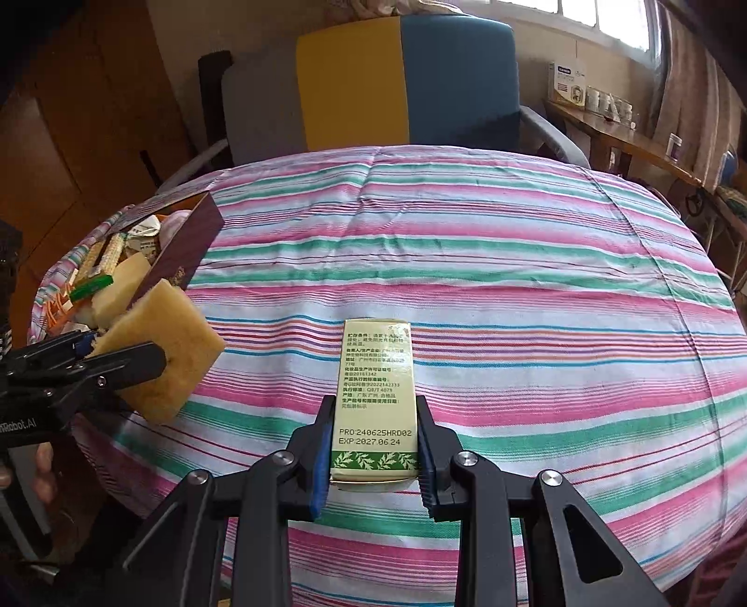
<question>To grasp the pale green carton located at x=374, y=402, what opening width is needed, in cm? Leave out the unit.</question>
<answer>2.9</answer>
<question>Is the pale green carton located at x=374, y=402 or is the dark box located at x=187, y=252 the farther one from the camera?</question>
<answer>dark box</answer>
